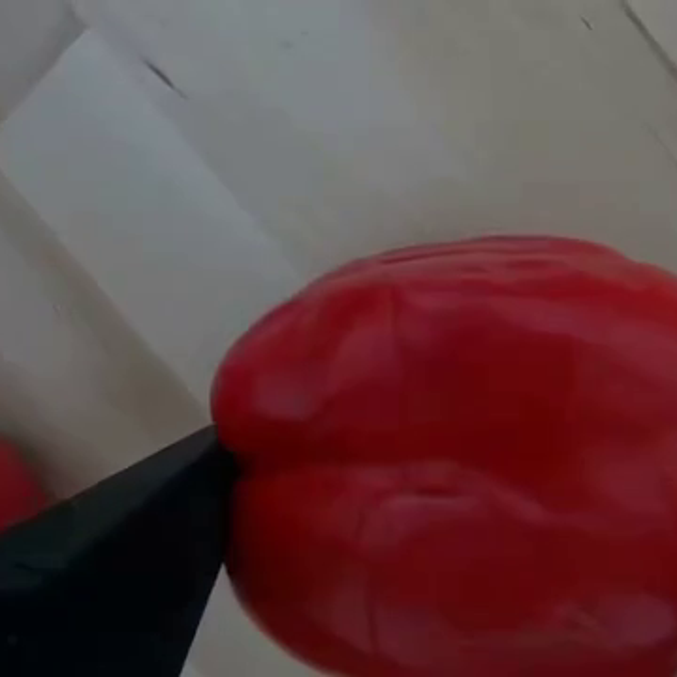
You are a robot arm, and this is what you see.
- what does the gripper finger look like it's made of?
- Probably plastic or rubber
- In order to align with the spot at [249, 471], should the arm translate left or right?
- left
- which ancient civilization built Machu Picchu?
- The Inca built Machu Picchu in the 15th century.
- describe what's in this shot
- A close-up of a shiny red bell pepper touching the tip of a dark gripper finger, with part of another red object at the left edge.
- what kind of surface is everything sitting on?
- It looks like a pale wooden surface with planks or strips in slightly different shades.
